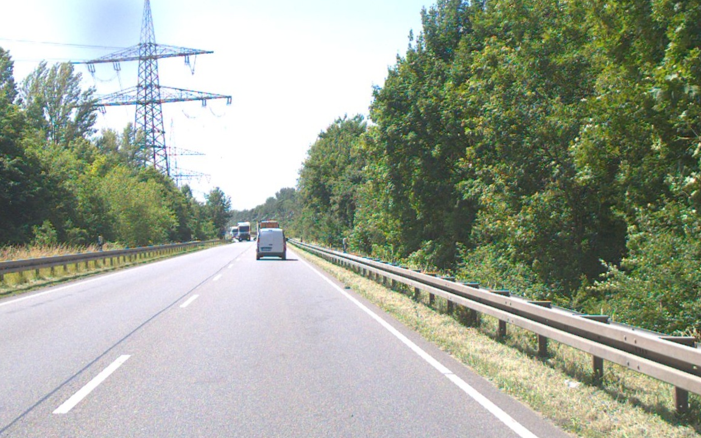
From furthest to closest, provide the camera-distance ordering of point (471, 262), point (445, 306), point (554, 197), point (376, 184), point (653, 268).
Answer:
1. point (376, 184)
2. point (471, 262)
3. point (554, 197)
4. point (445, 306)
5. point (653, 268)

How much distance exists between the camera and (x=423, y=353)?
41.4 feet

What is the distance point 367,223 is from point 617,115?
44.8m

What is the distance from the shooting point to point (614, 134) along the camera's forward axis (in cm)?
2025

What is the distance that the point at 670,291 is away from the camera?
1531 centimetres

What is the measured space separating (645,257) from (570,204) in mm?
9283

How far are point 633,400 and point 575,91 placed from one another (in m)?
16.6

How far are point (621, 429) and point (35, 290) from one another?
20000 mm

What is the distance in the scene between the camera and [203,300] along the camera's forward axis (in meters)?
21.9

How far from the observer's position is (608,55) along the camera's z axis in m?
16.1

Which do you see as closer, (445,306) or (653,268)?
(653,268)

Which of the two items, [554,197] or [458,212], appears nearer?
[554,197]

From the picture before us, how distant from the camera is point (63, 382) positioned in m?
9.70

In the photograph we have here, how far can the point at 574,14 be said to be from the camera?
755 inches

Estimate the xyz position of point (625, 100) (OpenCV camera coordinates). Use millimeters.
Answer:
(5343, -2205, 19525)

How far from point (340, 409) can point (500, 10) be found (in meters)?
17.5

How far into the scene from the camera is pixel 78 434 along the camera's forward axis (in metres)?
7.25

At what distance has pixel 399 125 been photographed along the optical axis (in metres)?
40.8

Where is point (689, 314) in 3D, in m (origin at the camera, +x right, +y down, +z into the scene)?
(4.81, 1.30, 14.32)

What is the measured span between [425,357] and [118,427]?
217 inches

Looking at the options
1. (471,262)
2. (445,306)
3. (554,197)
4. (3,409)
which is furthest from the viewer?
(471,262)

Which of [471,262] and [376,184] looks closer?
[471,262]

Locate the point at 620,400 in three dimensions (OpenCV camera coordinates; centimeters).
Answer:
(235, 151, 874)
